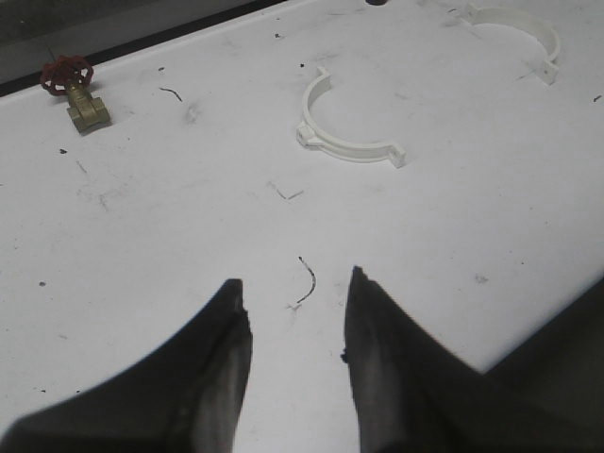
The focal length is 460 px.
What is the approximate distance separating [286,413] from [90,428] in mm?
275

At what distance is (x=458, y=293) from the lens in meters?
0.364

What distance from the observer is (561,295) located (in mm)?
363

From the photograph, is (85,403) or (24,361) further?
(24,361)

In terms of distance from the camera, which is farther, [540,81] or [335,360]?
[540,81]

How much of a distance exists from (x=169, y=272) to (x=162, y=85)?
23.3cm

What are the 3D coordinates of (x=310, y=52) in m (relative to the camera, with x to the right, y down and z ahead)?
(0.010, -0.181, 0.547)

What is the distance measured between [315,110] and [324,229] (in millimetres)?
150

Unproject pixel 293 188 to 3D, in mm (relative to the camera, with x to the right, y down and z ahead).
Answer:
(-8, -16, 426)

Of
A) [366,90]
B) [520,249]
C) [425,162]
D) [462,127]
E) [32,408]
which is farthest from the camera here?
[366,90]

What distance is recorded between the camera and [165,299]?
35.9cm

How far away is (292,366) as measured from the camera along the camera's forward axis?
0.329m

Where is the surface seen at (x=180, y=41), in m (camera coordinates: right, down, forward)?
(-0.145, -0.195, 0.554)

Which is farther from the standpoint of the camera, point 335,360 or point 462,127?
point 462,127

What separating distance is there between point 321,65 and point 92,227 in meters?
0.302

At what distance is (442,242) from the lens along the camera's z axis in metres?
0.392

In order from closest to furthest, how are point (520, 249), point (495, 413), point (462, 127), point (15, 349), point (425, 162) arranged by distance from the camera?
point (495, 413) < point (15, 349) < point (520, 249) < point (425, 162) < point (462, 127)

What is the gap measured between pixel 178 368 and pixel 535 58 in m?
0.585

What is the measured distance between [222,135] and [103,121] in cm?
11.7

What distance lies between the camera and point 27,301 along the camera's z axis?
356 millimetres

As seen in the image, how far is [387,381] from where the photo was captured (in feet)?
0.287

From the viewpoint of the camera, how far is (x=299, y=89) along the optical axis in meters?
0.508

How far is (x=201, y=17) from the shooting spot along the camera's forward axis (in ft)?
1.862
